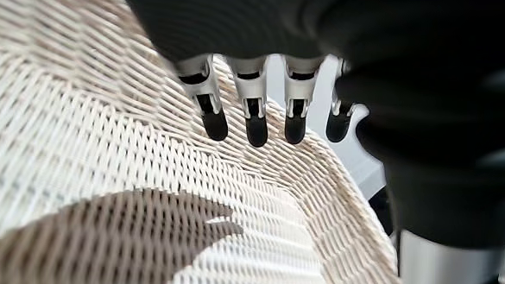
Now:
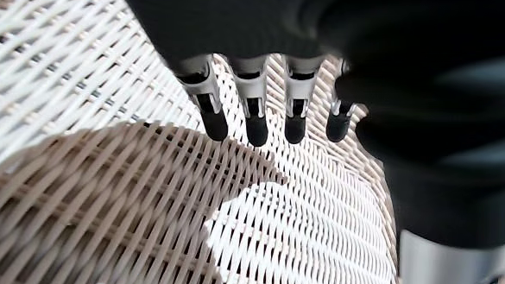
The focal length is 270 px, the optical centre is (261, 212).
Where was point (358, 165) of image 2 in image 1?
[274, 174]
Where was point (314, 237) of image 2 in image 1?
[243, 254]
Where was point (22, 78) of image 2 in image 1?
out of view
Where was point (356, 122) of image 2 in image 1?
hidden
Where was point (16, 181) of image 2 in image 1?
out of view
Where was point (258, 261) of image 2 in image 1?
out of view
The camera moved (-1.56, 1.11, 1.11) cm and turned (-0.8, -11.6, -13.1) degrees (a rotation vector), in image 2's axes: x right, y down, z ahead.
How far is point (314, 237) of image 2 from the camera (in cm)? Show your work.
Same point in image 1: (243, 254)
Lens distortion: small
Corrected for the turn = (243, 254) rotated by (0.8, 11.6, 13.1) degrees = (289, 251)
Disparity in x = 289 − 314 = -25 px
Pixels from centre = 289 − 261 = 28 px
Depth = (focal length × move right − pixels from centre × move ahead) ÷ disparity = (270 × (-1.56) − 28 × 1.11) ÷ (-25) = (-421.2 − 31.08) ÷ (-25) = -452.28 ÷ (-25) = 18.1 cm
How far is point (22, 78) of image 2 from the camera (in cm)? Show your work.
Same point in image 1: out of view, so can't triangulate
Depth by eye ≈ 10.0 cm
